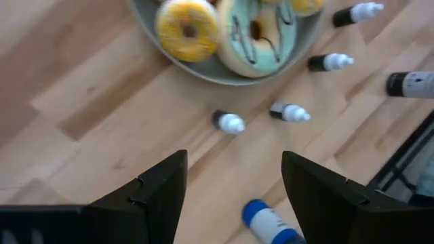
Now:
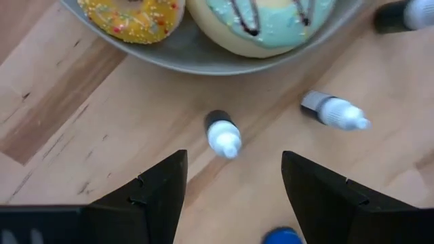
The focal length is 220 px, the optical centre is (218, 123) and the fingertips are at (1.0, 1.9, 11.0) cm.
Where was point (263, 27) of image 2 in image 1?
[257, 60]
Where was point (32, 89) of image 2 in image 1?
[97, 85]
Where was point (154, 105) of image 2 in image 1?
[180, 103]
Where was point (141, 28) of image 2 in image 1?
[192, 53]
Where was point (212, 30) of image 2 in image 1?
[228, 59]
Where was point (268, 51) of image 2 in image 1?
[258, 73]
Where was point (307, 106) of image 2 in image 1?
[274, 110]
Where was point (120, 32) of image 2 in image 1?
[179, 53]
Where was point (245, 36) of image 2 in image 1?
[248, 64]
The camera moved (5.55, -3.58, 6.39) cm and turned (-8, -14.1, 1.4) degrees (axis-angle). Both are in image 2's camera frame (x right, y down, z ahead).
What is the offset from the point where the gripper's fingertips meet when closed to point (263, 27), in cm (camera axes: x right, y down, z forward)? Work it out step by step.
Match in image 1: (257, 60)
Lens distortion: small
Without the rotation = (257, 60) rotated by (8, 14.1, -1.4) degrees = (318, 16)
Disparity in x = 318 − 263 = 55 px
Pixels from centre = 318 − 218 = 100 px
Depth = (focal length × move right − pixels from centre × move ahead) / disparity = (220 × 5.55 − 100 × 6.39) / 55 = (1221 − 639) / 55 = 582 / 55 = 10.6 cm
Right of the camera = (x − centre x) × depth / focal length = (263 − 218) × 10.6 / 220 = 2.2 cm
Down from the camera = (y − centre y) × depth / focal length = (27 − 123) × 10.6 / 220 = -4.6 cm
From the fingertips = (right, down, depth) − fingertips = (2.2, -4.6, 10.6) − (1.0, 1.9, 11.0) = (1.2, -6.5, -0.4) cm
Between the fingers? no
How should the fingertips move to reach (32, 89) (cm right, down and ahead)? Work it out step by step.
Match in image 1: (97, 85)
Lens distortion: small
Without the rotation = (97, 85) rotated by (8, 14.1, -1.4) degrees = (157, 60)
Disparity in x = 157 − 32 = 125 px
Pixels from centre = 157 − 218 = -61 px
Depth = (focal length × move right − pixels from centre × move ahead) / disparity = (220 × 5.55 − (-61) × 6.39) / 125 = (1221 − (-389.79)) / 125 = 1610.79 / 125 = 12.9 cm
Right of the camera = (x − centre x) × depth / focal length = (32 − 218) × 12.9 / 220 = -10.9 cm
Down from the camera = (y − centre y) × depth / focal length = (89 − 123) × 12.9 / 220 = -2.0 cm
From the fingertips = (right, down, depth) − fingertips = (-10.9, -2.0, 12.9) − (1.0, 1.9, 11.0) = (-11.9, -3.9, 1.9) cm
Between the fingers? no
